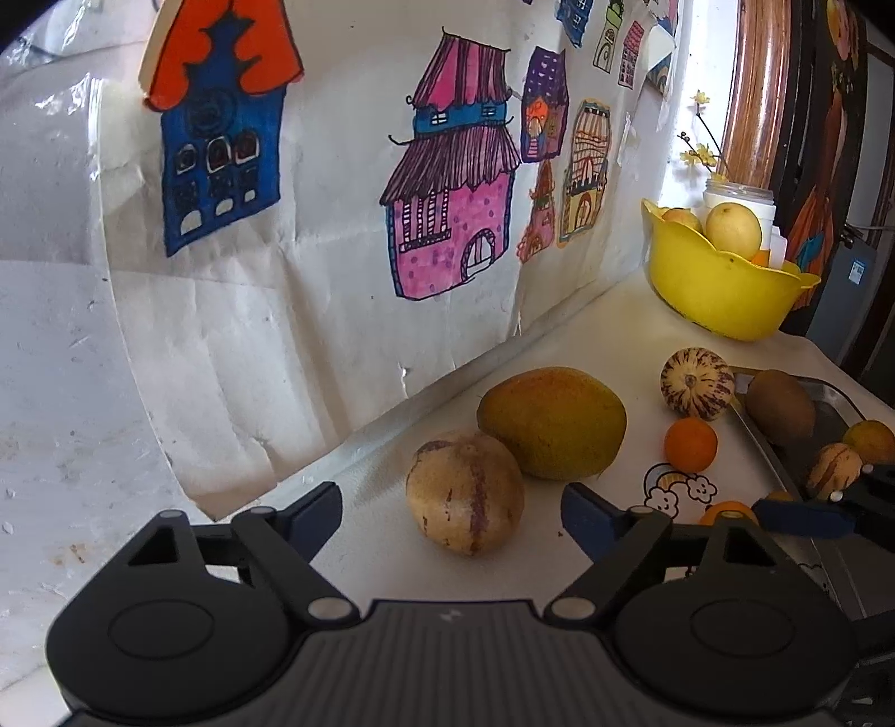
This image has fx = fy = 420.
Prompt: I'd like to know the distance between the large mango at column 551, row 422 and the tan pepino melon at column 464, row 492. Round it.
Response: about 0.05 m

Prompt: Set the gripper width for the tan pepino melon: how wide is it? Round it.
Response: about 0.05 m

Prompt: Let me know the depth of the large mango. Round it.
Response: about 0.17 m

